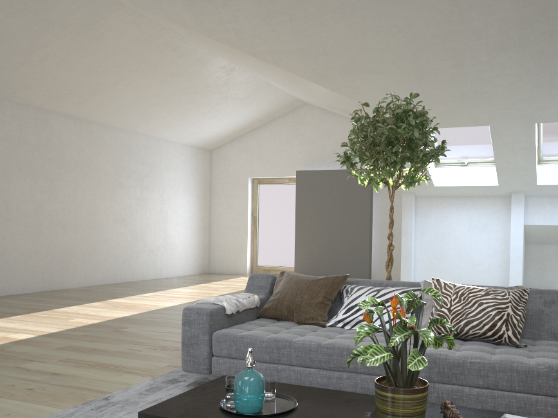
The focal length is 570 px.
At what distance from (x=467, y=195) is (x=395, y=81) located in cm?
343

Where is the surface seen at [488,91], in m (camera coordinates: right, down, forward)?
(2.60, -1.46, 7.03)

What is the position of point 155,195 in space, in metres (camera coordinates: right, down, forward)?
(-2.41, -0.25, 11.37)

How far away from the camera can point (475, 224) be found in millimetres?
9729

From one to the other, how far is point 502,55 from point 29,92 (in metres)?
6.35

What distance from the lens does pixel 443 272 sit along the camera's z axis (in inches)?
391

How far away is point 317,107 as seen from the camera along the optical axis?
39.5ft

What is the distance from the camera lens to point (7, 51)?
24.1 feet

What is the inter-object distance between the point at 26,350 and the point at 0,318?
1847 millimetres

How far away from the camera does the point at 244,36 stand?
22.9 feet

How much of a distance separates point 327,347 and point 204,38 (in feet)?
17.5

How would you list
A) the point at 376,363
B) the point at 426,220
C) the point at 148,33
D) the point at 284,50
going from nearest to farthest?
1. the point at 376,363
2. the point at 284,50
3. the point at 148,33
4. the point at 426,220

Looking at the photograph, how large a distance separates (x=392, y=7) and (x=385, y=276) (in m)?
6.30

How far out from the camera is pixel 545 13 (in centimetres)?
571

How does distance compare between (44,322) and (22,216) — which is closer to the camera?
(44,322)

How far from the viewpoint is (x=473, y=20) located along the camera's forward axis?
6.00m

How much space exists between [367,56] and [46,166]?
521cm

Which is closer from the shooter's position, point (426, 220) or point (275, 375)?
point (275, 375)

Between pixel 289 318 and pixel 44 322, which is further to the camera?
pixel 44 322

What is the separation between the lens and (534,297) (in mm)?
3303

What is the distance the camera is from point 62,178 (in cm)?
931

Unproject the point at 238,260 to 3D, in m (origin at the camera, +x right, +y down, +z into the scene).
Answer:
(-0.90, 1.14, 12.74)

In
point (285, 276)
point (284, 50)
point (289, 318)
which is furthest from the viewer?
point (284, 50)
